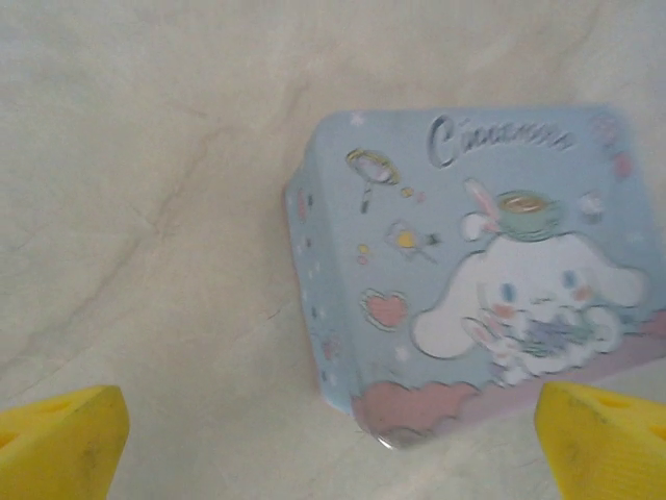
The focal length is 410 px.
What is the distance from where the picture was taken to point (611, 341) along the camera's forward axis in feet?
0.596

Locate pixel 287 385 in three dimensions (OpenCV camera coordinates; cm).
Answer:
(-2.0, 6.9, 20.8)

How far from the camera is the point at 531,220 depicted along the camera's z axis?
179 millimetres

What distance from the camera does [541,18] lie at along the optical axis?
319 millimetres

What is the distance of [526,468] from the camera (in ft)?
0.792

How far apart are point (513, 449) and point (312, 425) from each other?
0.415 feet

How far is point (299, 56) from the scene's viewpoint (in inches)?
9.66

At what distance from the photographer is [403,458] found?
219 mm

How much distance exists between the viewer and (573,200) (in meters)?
0.189

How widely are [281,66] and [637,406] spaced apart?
0.232 metres

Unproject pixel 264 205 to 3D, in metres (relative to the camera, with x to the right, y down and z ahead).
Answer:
(-0.034, -0.025, 0.222)

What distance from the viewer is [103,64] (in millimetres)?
209

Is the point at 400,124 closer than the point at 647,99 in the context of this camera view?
Yes

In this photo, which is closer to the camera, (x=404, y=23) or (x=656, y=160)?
(x=404, y=23)

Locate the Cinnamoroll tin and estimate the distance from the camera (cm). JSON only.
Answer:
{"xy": [489, 260], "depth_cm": 16.9}

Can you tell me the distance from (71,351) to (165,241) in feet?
0.212

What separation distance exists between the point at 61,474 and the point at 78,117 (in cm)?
18.3

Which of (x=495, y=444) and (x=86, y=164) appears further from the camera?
(x=495, y=444)
